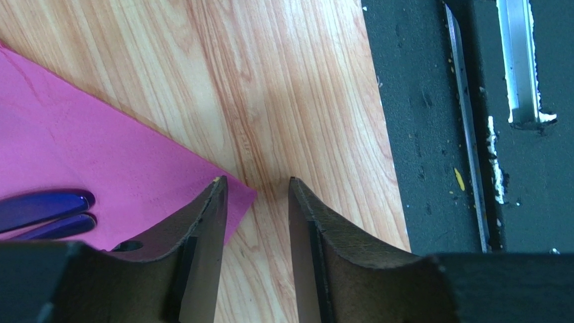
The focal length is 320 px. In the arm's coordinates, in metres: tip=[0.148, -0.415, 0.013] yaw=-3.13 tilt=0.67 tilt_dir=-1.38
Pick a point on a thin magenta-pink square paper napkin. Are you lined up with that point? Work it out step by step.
Thin magenta-pink square paper napkin: at (48, 144)
Spot straight below the gripper: (259, 184)
Error right in the picture: about -0.106 m
Error up in the picture: about 0.016 m
Picture right, in the arm's axes = (cos(yaw), sin(yaw)) = (cos(-3.13), sin(-3.13)) = (-1.000, -0.012)
Picture up, in the arm's axes = (-sin(yaw), cos(yaw)) = (0.012, -1.000)
Move = error right * picture right + error up * picture up = -0.106 * (-1.000, -0.012) + 0.016 * (0.012, -1.000) = (0.106, -0.015) m
Goal = tip + move = (0.148, -0.415) + (0.106, -0.015) = (0.254, -0.430) m
Length of the move = sqrt(0.106^2 + (-0.015)^2) = 0.107 m
Lined up (within 0.02 m)? 0.107 >= 0.02, so no
